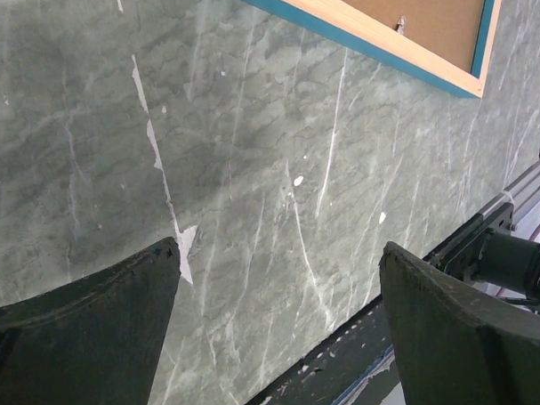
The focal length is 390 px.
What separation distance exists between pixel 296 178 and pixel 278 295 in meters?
0.078

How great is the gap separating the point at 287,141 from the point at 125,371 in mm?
158

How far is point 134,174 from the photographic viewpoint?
0.176 m

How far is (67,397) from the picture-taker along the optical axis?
0.079 m

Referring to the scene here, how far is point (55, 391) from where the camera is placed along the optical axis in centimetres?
7.5

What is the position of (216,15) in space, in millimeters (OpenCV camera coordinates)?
(-25, -89, 185)

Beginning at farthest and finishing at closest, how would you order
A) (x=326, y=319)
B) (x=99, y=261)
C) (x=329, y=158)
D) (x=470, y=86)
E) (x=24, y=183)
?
(x=470, y=86), (x=326, y=319), (x=329, y=158), (x=99, y=261), (x=24, y=183)

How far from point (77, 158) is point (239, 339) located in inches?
5.60

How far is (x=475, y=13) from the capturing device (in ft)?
1.070

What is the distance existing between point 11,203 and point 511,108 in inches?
20.42

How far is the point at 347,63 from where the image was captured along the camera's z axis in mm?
249

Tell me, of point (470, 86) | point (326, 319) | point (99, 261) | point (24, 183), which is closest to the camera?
point (24, 183)

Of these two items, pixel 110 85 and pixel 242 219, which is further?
pixel 242 219

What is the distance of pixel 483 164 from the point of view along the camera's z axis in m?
0.432

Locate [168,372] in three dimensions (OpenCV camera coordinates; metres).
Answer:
(-0.054, 0.091, 0.210)

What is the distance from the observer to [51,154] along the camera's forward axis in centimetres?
15.4

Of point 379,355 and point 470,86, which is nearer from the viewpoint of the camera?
point 470,86

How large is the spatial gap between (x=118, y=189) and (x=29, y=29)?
0.067 metres

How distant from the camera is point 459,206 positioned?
1.348 feet

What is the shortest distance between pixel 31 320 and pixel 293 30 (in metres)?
0.194

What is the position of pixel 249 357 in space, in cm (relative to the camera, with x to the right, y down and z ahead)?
(-1.3, 9.9, 24.8)

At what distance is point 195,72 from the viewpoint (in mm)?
184

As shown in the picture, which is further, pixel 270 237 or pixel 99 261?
pixel 270 237
